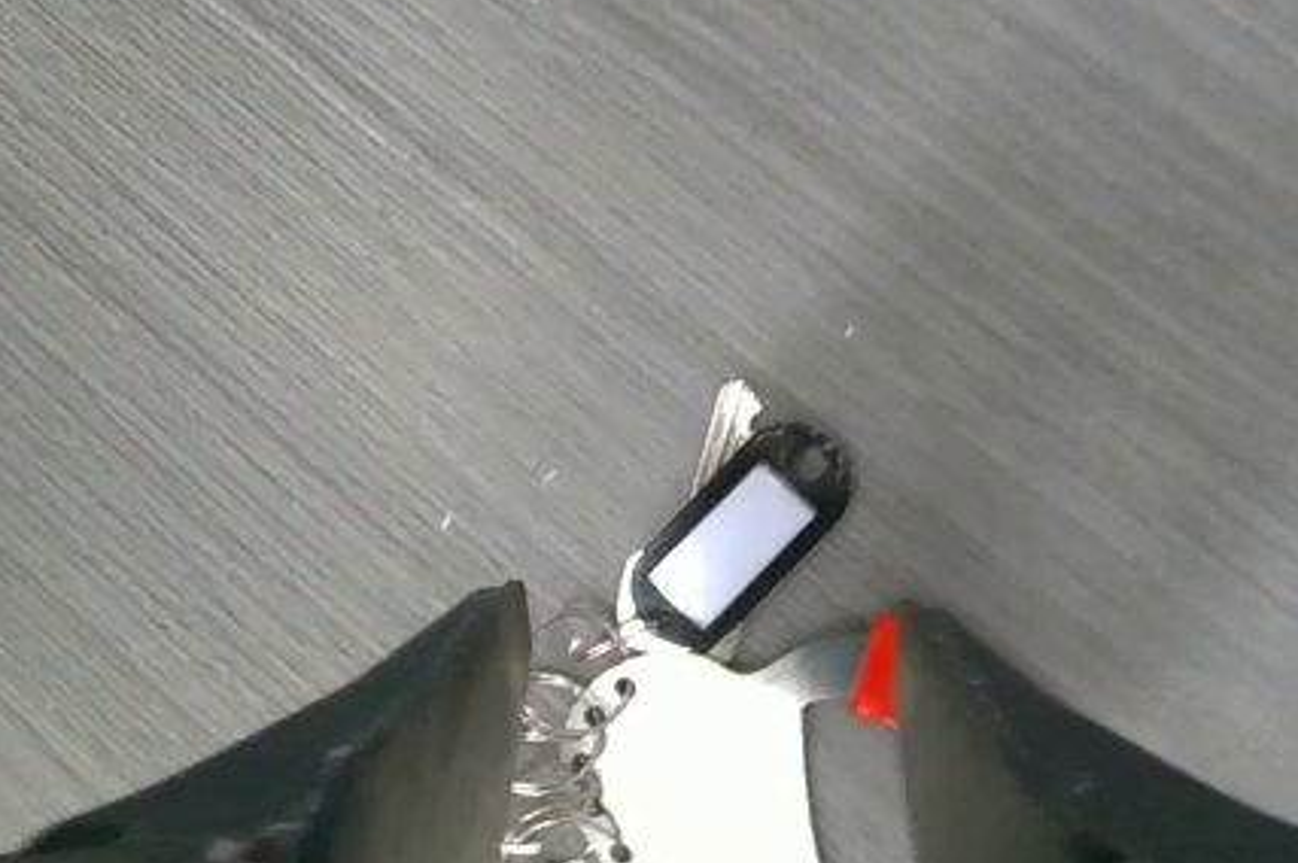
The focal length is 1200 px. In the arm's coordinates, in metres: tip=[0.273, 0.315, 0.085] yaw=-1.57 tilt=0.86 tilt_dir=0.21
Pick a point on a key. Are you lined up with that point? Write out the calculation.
Key: pixel (749, 542)
Where the gripper would land if it went straight down: (800, 571)
Error right in the image ≈ -0.010 m
Error up in the image ≈ 0.005 m
Image right, in the arm's axes = (cos(yaw), sin(yaw)) = (cos(-1.57), sin(-1.57)) = (0.001, -1.000)
Image up, in the arm's axes = (-sin(yaw), cos(yaw)) = (1.000, 0.001)
Move = error right × image right + error up × image up = -0.010 × (0.001, -1.000) + 0.005 × (1.000, 0.001) = (0.005, 0.010) m
Goal = tip + move = (0.273, 0.315) + (0.005, 0.010) = (0.278, 0.325) m
Length of the move = √(0.005² + 0.010²) = 0.011 m
Lined up (within 0.02 m)? 0.011 < 0.02, so yes
